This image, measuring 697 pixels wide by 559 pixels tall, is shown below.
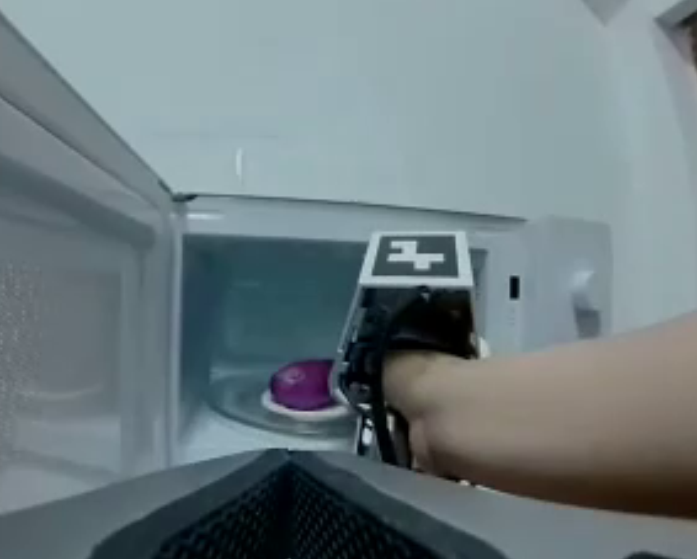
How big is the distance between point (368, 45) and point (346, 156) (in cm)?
26.3

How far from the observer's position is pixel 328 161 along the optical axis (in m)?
0.66

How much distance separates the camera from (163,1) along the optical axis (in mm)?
579

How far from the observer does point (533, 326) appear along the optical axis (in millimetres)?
361

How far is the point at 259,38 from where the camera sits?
2.079ft

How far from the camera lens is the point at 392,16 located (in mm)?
723

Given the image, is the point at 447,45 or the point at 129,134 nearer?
the point at 129,134

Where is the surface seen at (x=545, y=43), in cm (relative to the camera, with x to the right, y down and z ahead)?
(54.8, -62.0, 86.1)

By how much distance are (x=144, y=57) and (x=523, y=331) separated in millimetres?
754

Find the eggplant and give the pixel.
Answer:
(301, 380)

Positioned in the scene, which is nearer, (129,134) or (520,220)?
(520,220)

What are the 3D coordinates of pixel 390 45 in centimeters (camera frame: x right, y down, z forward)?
(10.2, -49.3, 71.5)

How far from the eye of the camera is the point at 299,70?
0.65 meters

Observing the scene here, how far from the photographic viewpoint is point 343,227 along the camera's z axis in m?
0.31

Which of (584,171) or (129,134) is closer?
(129,134)

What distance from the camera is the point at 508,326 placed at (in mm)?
367

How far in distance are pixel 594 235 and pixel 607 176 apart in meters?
0.71

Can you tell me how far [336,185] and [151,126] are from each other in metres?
0.35
